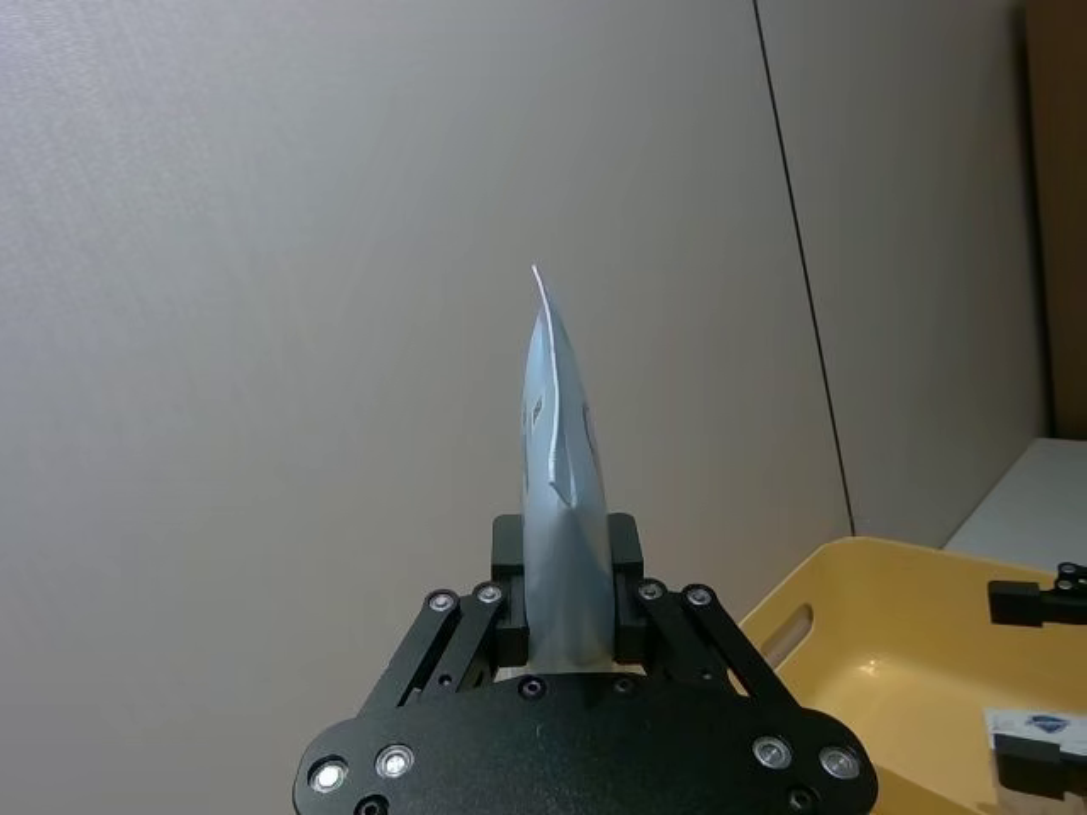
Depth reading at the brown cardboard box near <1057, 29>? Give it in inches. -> 27.0
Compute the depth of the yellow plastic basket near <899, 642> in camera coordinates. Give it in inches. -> 21.9
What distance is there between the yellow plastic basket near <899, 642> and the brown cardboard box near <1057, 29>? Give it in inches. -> 25.4
